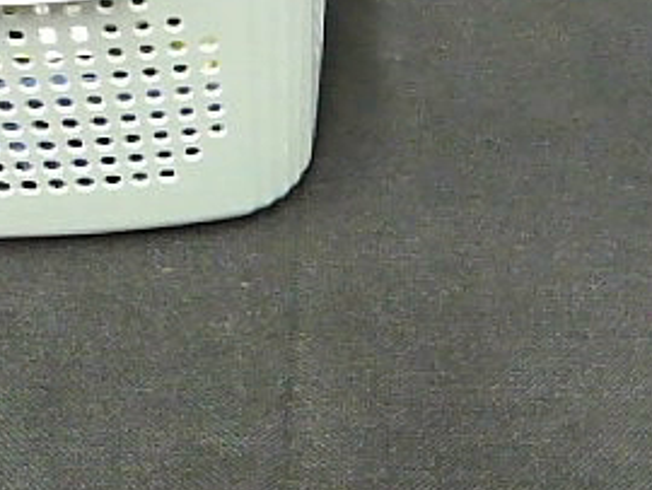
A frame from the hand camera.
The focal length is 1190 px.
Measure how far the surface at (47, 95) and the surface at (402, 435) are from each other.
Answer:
16.7 centimetres
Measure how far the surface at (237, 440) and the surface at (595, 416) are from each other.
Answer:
12.2 centimetres
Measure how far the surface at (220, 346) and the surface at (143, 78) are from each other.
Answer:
10.0 centimetres
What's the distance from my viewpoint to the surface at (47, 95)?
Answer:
40.9 centimetres
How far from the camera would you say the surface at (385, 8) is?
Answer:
55.5 centimetres
